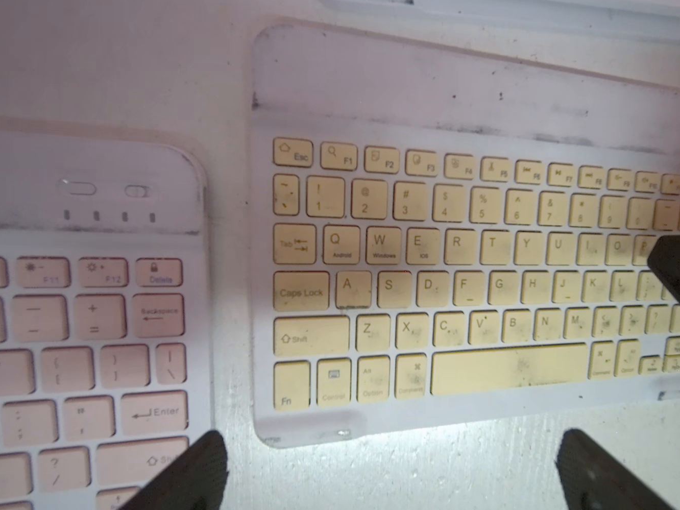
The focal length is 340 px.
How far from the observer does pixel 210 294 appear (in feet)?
0.455

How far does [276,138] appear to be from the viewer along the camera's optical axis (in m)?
0.132

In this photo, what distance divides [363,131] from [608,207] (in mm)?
122

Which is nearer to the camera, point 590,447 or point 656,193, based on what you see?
point 590,447

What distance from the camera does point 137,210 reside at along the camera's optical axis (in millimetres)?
130

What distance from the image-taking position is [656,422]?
0.170m

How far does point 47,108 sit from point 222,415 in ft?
0.379

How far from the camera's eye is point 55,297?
0.429ft

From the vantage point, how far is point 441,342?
14.6 centimetres

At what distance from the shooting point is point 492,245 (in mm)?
144

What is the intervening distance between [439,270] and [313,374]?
66 mm

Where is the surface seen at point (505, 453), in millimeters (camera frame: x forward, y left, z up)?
(160, -83, -93)

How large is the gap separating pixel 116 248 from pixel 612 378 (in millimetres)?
229

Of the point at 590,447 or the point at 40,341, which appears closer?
the point at 590,447

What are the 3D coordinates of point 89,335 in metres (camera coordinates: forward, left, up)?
(0.133, 0.085, -0.026)

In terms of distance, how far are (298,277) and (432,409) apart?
8.2cm

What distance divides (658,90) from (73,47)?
0.237 meters

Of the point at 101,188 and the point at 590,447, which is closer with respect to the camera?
the point at 590,447

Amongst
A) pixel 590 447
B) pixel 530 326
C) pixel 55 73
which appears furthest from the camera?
pixel 530 326

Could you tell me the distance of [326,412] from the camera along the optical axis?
0.475 feet

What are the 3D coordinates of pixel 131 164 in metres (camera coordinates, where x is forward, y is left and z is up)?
(0.129, 0.069, 0.029)

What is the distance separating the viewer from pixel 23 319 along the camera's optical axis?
0.428 ft

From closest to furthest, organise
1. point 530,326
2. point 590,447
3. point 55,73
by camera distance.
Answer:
point 590,447 < point 55,73 < point 530,326
